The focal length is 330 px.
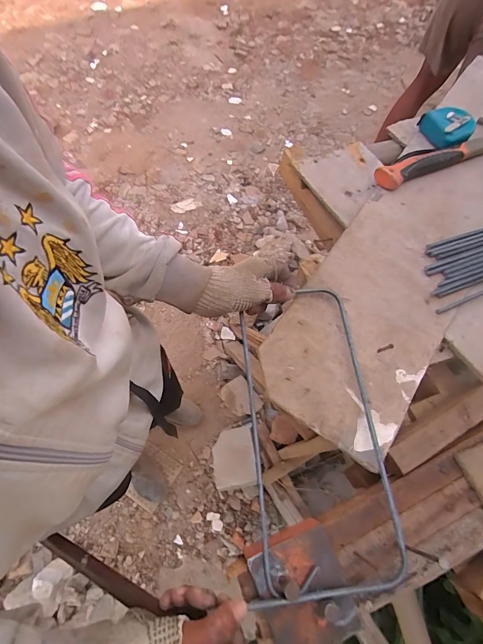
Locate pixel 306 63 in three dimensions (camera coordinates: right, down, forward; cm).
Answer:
(41.3, -164.4, 216.7)

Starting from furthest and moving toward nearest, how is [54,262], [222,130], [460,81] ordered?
[222,130] > [460,81] > [54,262]

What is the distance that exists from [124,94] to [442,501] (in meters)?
2.43

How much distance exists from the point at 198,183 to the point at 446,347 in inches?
64.82

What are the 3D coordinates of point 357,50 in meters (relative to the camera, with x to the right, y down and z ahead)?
(0.776, -1.800, 2.266)

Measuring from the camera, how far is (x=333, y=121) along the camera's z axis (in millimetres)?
2096

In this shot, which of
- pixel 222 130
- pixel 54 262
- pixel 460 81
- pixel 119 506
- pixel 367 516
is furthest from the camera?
pixel 222 130

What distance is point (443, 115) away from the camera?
2.001 feet

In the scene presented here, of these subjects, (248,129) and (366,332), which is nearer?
(366,332)

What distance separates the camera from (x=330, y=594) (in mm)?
313

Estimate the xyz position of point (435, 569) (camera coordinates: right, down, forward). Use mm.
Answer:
(208, 266, 344)

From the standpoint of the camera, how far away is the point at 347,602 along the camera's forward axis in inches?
12.84

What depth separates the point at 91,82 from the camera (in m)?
2.07

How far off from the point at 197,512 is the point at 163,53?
2.60 meters

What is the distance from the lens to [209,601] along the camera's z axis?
313 millimetres

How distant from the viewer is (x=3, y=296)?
0.479ft

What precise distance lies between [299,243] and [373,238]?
1.18 m

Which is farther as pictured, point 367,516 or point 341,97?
point 341,97

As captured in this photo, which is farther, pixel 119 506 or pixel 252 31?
pixel 252 31

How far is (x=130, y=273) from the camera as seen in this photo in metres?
0.39

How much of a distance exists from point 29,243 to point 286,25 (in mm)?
2784

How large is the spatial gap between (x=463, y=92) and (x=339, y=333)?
69.9cm

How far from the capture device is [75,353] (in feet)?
0.62
